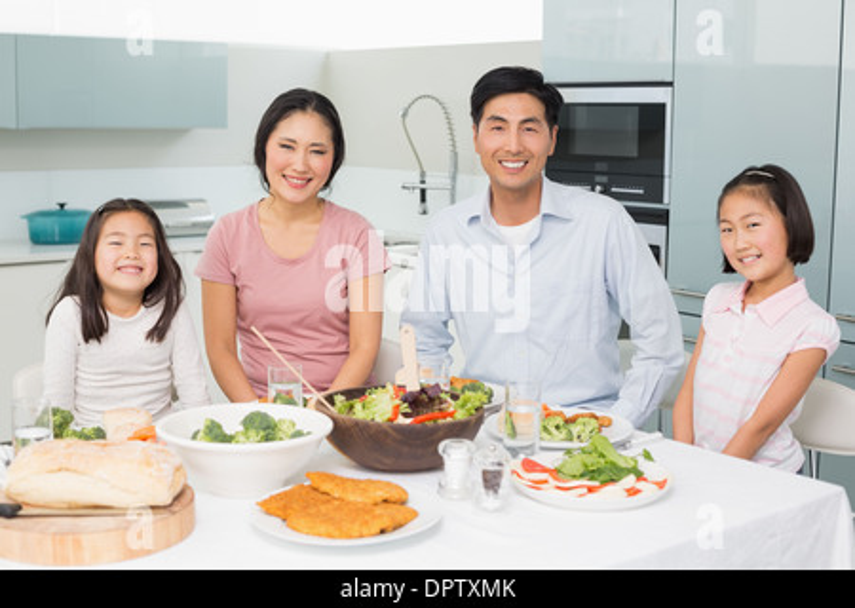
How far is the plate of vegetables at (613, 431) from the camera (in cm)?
192.6
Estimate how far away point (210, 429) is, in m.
1.613
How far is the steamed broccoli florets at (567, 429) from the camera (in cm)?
191.6
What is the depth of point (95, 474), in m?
1.451
